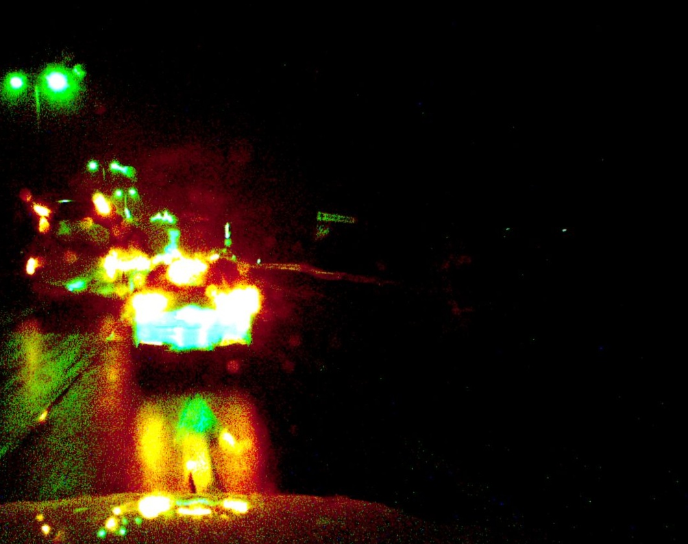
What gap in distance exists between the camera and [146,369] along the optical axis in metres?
8.03

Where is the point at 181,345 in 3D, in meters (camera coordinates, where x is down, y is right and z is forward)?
(0.96, -2.09, 8.13)

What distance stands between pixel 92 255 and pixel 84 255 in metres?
0.24

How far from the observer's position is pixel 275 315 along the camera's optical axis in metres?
15.8

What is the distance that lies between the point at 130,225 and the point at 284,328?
13.4 metres

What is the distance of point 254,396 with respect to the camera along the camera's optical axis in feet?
22.6

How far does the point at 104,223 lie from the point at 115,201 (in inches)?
28.0

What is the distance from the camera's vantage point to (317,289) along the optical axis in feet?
83.6

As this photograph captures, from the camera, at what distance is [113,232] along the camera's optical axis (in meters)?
17.0

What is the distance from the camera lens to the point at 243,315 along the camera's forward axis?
8.40 m

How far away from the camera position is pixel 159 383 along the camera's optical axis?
24.6 feet

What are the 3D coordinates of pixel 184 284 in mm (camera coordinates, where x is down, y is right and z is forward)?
(173, -2065, 8194)

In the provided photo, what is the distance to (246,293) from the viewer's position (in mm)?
8876

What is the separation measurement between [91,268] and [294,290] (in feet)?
41.4

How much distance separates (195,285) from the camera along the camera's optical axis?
826 cm

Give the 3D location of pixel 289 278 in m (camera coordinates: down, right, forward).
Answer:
(0.39, -2.91, 35.53)
